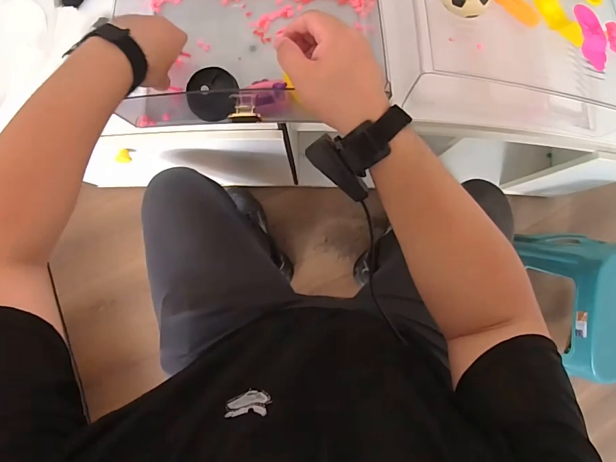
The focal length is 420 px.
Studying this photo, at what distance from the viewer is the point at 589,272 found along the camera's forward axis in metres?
0.782

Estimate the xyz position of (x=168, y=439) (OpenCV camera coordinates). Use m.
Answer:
(-0.086, 0.137, 0.241)

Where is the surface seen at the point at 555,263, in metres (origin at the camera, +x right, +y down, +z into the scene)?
(0.578, 0.072, 0.855)

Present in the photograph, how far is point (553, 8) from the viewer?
41.5cm

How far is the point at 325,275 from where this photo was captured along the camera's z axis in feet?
3.781

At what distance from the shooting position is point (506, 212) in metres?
0.703

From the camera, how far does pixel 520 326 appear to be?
1.143 feet

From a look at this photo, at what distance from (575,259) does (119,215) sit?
125.7 centimetres

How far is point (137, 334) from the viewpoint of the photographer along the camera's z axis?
1.252 m

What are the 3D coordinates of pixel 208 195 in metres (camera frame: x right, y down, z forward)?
(-0.163, -0.059, 0.684)

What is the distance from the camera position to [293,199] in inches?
47.65

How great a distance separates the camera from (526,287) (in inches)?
14.06

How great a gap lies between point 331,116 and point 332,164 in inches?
2.21

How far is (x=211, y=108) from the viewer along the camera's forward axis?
0.511 meters
